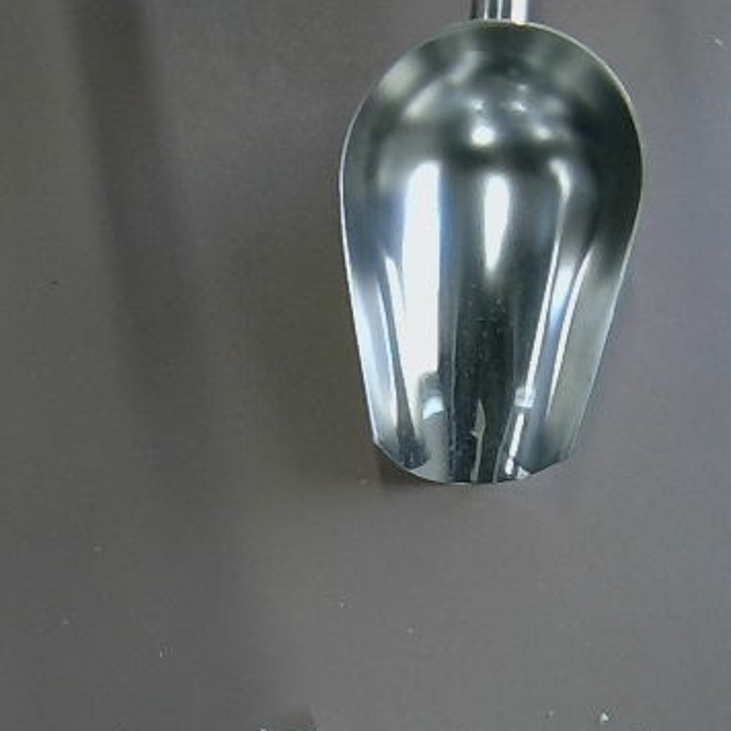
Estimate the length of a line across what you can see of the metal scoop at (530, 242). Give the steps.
Actual size: about 9.5 cm
Edges: (341, 242), (633, 242)
Size in pixels = 633 - 341 = 292 px
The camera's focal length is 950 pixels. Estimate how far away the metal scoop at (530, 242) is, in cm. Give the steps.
Depth = focal length * actual size / size in pixels = 950 * 9.5 / 292 = 30.9 cm
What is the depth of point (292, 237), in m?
0.341
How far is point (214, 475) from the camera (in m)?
0.342
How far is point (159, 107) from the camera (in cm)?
34.1
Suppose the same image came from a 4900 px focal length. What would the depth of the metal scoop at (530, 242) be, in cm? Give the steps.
Depth = focal length * actual size / size in pixels = 4900 * 9.5 / 292 = 159.4 cm
